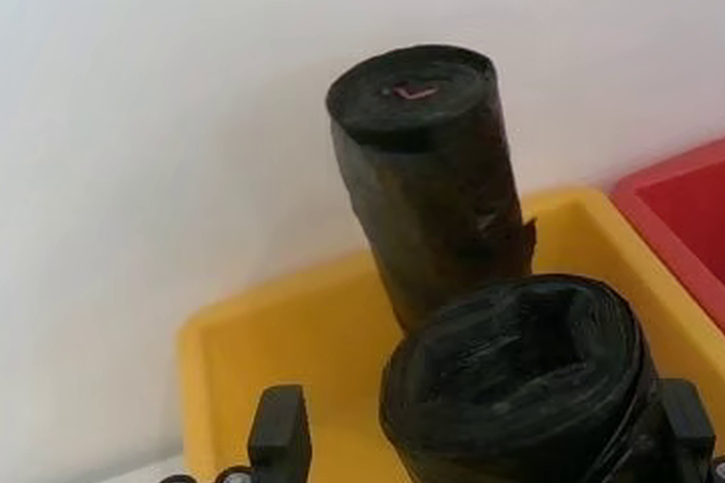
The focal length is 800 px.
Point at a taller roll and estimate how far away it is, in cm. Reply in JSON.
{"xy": [419, 135], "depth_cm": 19.6}
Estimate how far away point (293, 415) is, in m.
0.164
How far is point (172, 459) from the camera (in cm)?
35.9
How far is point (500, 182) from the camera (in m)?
0.216
